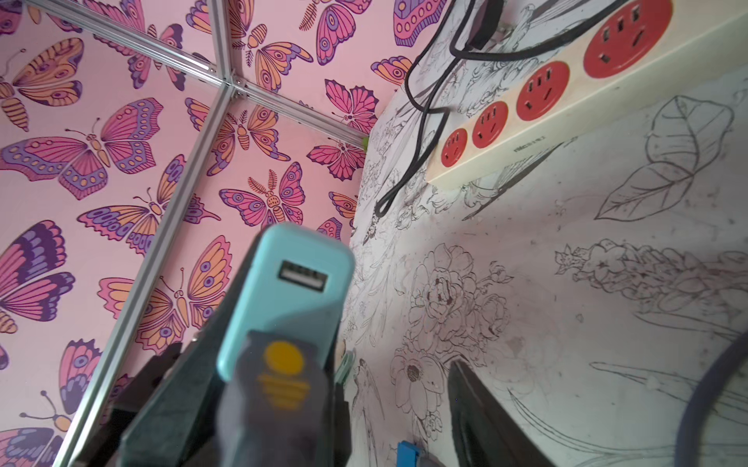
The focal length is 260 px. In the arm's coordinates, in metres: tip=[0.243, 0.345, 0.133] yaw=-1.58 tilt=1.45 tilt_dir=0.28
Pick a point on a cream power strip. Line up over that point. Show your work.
Cream power strip: at (660, 46)
Going straight down, the gripper lands at: (601, 417)
Gap right in the image ≈ 0.122 m
Gap up in the image ≈ 0.111 m
Image right, in the arm's axes = (cos(yaw), sin(yaw)) = (cos(-1.58), sin(-1.58)) = (-0.009, -1.000)
Image up, in the arm's axes = (-sin(yaw), cos(yaw)) = (1.000, -0.009)
Move = gap right · image right + gap up · image up = 0.122 · (-0.009, -1.000) + 0.111 · (1.000, -0.009) = (0.110, -0.123) m
New position = tip + move = (0.243, 0.345) + (0.110, -0.123) = (0.353, 0.222) m
Length of the move = √(0.110² + (-0.123)²) = 0.165 m
Already lined up (within 0.02 m)? 0.165 ≥ 0.02, so no
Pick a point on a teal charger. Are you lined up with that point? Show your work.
Teal charger: at (294, 289)
Going straight down, the gripper lands at: (601, 417)
Gap right in the image ≈ 0.034 m (as if seen from straight overhead; perspective puts the point's pixel left of the landing spot)
Gap up in the image ≈ 0.005 m
Image right, in the arm's axes = (cos(yaw), sin(yaw)) = (cos(-1.58), sin(-1.58)) = (-0.009, -1.000)
Image up, in the arm's axes = (-sin(yaw), cos(yaw)) = (1.000, -0.009)
Move = gap right · image right + gap up · image up = 0.034 · (-0.009, -1.000) + 0.005 · (1.000, -0.009) = (0.005, -0.034) m
New position = tip + move = (0.243, 0.345) + (0.005, -0.034) = (0.248, 0.311) m
Length of the move = √(0.005² + (-0.034)²) = 0.034 m
Lined up (within 0.02 m)? 0.034 ≥ 0.02, so no
